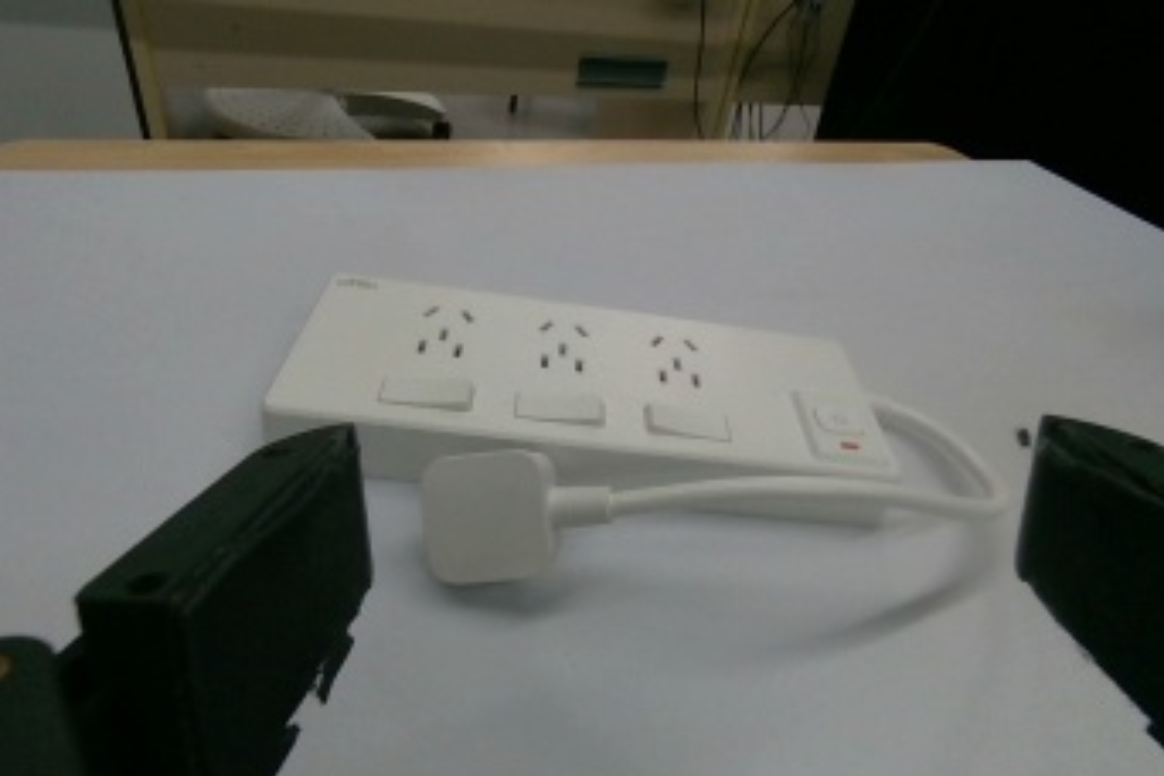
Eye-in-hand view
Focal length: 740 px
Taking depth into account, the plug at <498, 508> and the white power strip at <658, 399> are 8.3cm apart.
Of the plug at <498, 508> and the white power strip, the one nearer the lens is the plug.
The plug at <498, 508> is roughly 3.5cm across.
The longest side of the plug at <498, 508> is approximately 5.2cm.
